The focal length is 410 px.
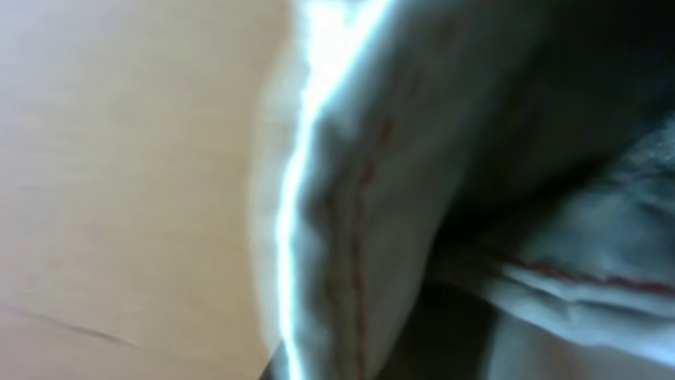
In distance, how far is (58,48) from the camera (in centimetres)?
19.8

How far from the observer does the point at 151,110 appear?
0.701ft

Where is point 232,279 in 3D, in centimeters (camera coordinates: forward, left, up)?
(27.8, 7.2, -6.1)

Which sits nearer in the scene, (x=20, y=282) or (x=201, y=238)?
(x=201, y=238)

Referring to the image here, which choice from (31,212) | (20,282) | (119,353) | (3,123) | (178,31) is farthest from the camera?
(119,353)

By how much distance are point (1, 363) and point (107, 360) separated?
0.295 ft

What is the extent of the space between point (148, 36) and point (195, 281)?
0.531 feet

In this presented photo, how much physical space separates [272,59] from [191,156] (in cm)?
7.3

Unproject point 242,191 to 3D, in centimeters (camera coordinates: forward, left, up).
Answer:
(24.1, 5.6, -0.1)

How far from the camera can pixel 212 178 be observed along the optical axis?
237 mm

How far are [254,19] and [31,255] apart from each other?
0.221m

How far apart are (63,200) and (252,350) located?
0.565 ft

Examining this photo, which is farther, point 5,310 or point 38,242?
point 5,310

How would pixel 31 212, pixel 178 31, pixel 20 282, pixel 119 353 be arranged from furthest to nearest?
pixel 119 353
pixel 20 282
pixel 31 212
pixel 178 31

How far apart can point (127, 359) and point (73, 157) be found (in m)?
0.185

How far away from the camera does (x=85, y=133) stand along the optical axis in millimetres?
222

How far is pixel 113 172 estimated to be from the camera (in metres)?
0.235

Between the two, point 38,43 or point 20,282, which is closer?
point 38,43

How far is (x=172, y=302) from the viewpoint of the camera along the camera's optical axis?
0.957ft

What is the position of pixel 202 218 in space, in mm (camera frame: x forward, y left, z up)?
(252, 84, -18)

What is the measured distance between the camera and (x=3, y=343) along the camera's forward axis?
12.55 inches

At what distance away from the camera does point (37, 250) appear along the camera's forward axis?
0.875ft

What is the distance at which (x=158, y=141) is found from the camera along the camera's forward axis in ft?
0.733
